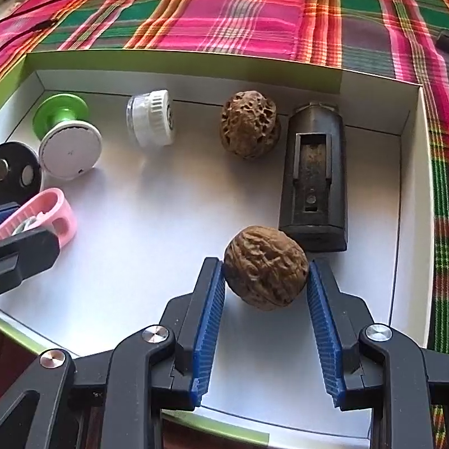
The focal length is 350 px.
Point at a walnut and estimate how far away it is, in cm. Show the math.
Location: (265, 267)
Opposite edges: (232, 240), (298, 295)
Size in pixels = sqrt((298 - 232)^2 + (295 - 240)^2) = 86 px
True size ≈ 2.9 cm
Depth = focal length * true size / size in pixels = 350 * 2.9 / 86 = 11.8 cm
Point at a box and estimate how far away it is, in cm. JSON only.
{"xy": [413, 164], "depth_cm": 13.6}
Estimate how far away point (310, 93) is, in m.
0.16
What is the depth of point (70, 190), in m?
0.16
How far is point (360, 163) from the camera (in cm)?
16.0
